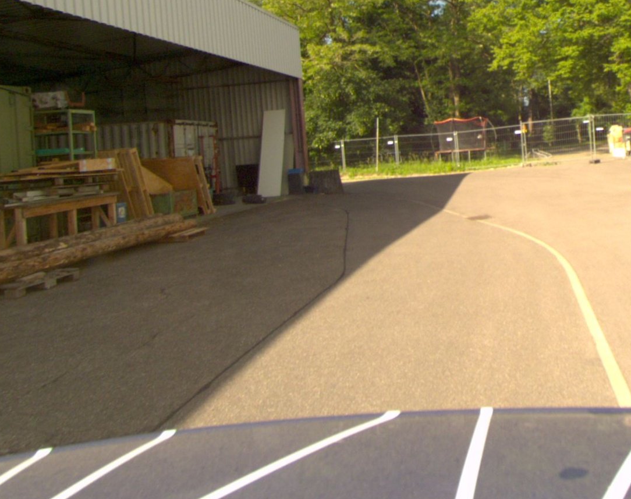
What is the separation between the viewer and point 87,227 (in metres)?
13.3

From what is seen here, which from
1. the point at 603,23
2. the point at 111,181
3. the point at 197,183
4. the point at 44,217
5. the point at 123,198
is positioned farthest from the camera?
the point at 603,23

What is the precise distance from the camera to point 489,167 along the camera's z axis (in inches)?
963

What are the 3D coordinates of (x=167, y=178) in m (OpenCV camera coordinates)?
(-3.22, -1.77, 14.23)

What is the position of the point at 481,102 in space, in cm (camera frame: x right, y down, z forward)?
(1205, -1055, 3691)

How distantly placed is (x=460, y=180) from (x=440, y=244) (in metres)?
11.8

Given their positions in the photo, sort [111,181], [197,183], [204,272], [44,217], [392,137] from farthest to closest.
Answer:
[392,137], [197,183], [111,181], [44,217], [204,272]

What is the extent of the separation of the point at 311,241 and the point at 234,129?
35.4 ft

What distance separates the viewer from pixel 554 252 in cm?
722

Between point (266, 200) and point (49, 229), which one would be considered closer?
point (49, 229)

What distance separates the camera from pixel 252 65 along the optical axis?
15.1 meters

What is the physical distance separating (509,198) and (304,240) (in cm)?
641

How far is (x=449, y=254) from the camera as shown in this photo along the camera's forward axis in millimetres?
7707

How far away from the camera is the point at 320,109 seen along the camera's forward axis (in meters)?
29.8

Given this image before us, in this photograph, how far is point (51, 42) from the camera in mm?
17061

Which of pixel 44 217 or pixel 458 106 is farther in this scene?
pixel 458 106

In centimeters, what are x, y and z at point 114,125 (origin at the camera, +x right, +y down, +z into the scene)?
(-589, -403, 1910)

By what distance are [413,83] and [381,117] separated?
542 inches

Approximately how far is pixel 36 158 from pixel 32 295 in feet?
17.4

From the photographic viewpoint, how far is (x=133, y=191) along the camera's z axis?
41.2ft

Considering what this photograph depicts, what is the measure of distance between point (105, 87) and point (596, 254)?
17458mm

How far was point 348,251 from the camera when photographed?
859 centimetres

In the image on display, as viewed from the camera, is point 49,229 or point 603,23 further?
point 603,23
